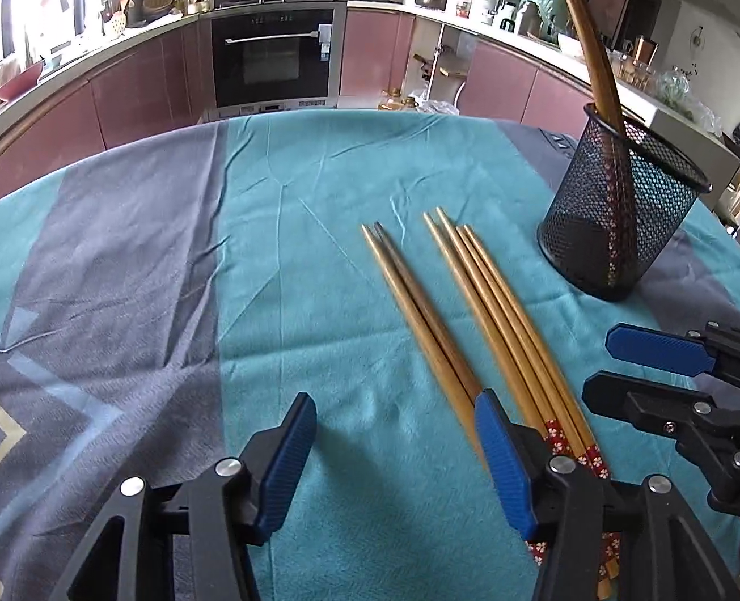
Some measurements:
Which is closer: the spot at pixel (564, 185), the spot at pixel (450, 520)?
The spot at pixel (450, 520)
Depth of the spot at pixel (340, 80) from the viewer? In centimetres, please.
About 198.7 cm
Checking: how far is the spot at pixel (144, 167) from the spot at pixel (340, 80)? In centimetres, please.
About 222.1 cm
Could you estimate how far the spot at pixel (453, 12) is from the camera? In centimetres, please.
About 131.2 cm
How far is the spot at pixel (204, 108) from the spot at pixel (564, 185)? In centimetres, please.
About 241.3 cm
